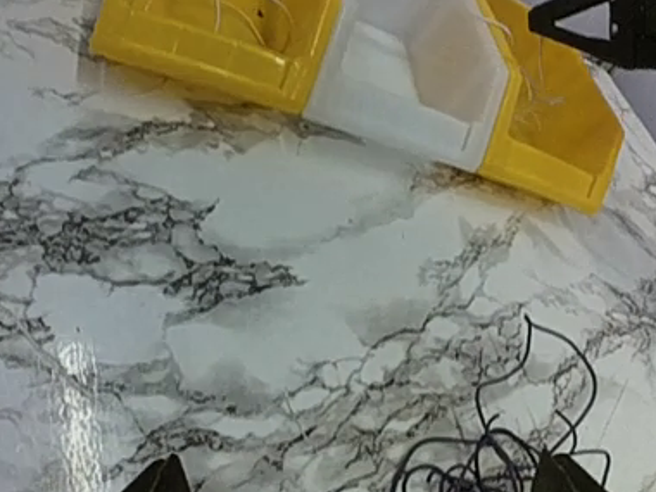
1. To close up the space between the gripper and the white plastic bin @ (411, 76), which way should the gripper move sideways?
right
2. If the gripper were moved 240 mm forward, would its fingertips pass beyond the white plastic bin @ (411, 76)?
no
